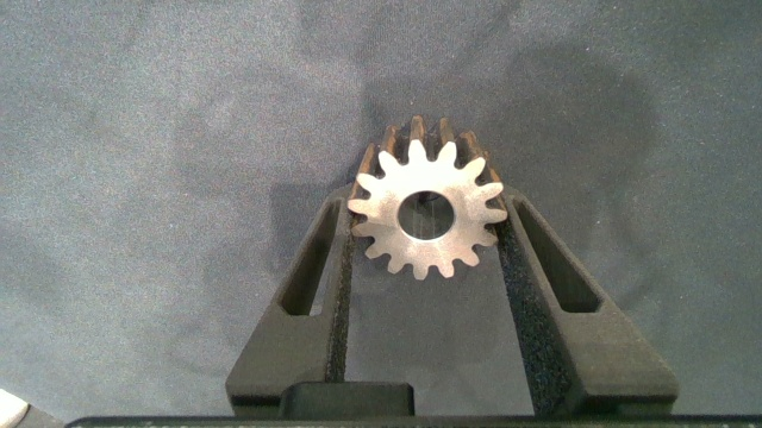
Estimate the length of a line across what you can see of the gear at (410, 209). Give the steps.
Actual size ≈ 3.5 cm
Endpoints: (354, 212), (486, 206)
Apparent size = sqrt((486 - 354)^2 + (212 - 206)^2) = 132 px
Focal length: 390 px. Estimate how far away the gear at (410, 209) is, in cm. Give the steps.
Depth = focal length * actual size / apparent size = 390 * 3.5 / 132 = 10.3 cm
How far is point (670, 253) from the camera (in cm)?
12.7
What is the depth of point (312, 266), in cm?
9.2
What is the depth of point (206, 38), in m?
0.108
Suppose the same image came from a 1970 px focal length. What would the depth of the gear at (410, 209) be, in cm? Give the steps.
Depth = focal length * actual size / apparent size = 1970 * 3.5 / 132 = 52.2 cm
